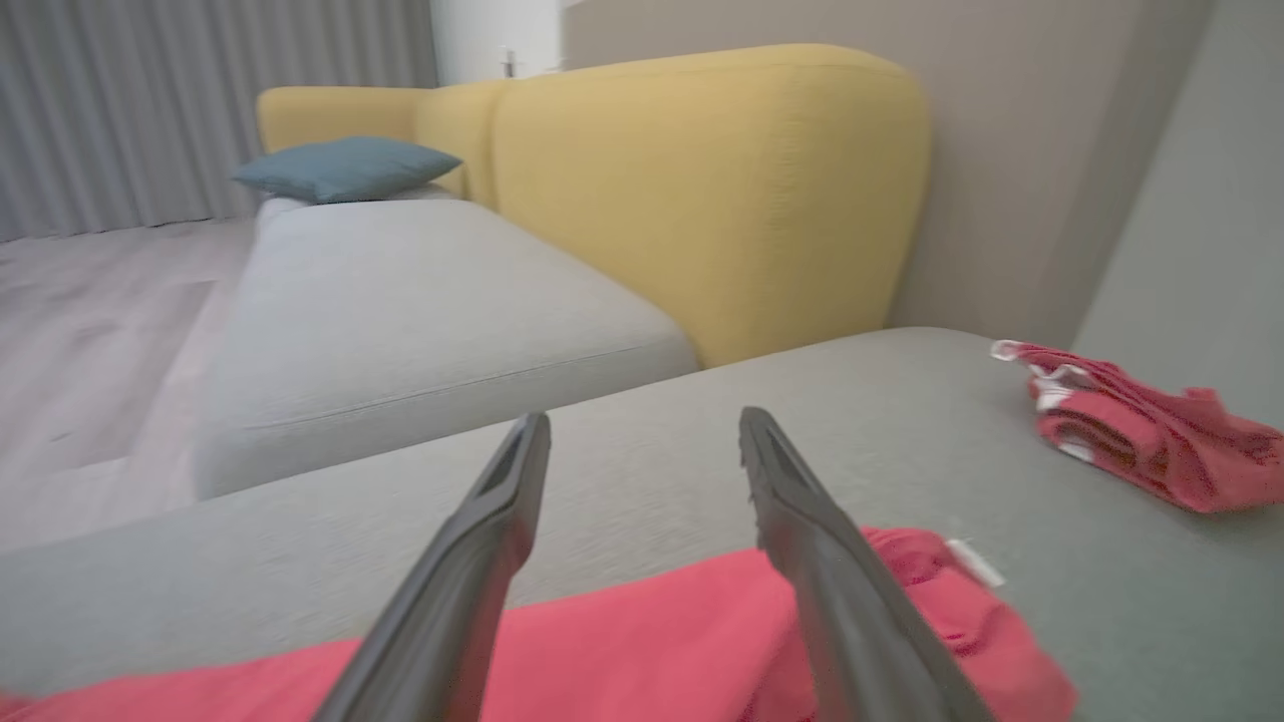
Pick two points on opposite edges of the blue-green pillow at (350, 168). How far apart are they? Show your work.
Real size ≈ 65.9 cm
Edge pixels: (233, 177), (461, 161)
Size in pixels = √((461 - 233)² + (177 - 161)²) = 229 px
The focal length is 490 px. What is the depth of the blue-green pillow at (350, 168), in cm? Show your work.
Distance = focal length · real size / size in pixels = 490 · 65.9 / 229 = 141.0 cm
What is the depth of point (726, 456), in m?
0.330
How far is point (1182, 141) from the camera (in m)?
0.628
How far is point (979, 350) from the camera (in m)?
0.563
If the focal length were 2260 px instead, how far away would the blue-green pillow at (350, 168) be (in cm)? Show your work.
Distance = focal length · real size / size in pixels = 2260 · 65.9 / 229 = 650.4 cm
